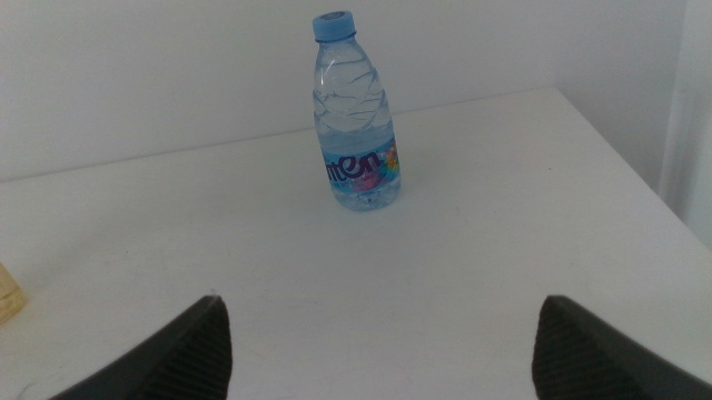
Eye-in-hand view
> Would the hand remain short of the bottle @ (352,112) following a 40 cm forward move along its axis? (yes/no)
no
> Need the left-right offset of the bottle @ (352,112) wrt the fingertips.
left: 1.1 cm
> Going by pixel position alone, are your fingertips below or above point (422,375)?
above
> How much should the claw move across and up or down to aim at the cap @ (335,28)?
left: 2.3 cm; up: 6.0 cm
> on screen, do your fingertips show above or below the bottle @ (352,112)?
below
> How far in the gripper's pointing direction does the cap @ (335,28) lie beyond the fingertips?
about 30.0 cm
